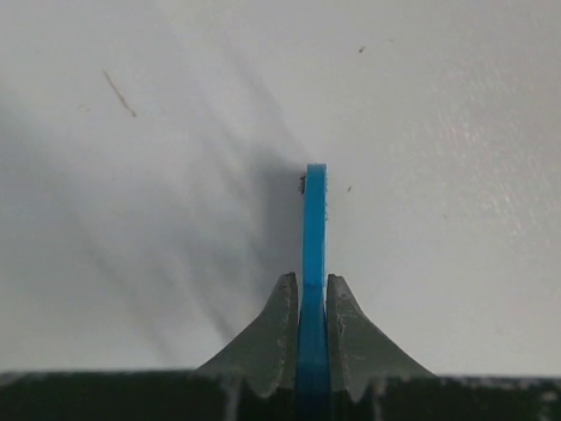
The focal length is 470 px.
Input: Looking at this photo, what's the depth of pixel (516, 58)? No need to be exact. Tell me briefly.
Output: Depth: 9 inches.
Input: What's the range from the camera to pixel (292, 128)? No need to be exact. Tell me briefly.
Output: About 9 inches from the camera.
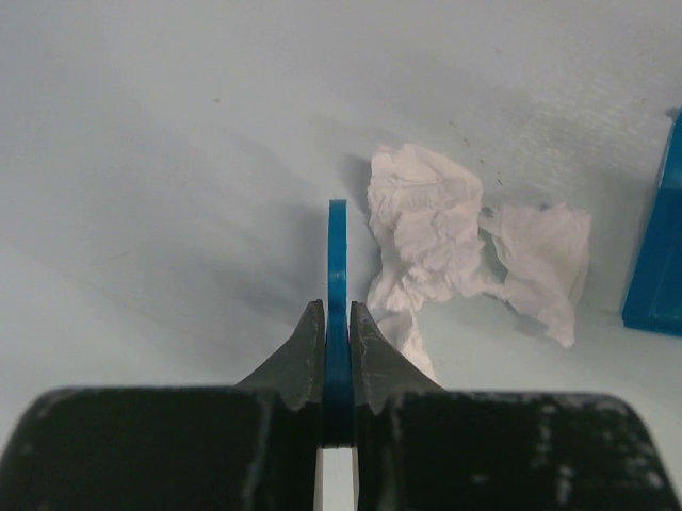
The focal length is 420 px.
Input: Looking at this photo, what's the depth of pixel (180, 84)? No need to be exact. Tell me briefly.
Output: Depth: 11 inches.
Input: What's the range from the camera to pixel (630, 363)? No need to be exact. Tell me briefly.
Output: About 10 inches from the camera.
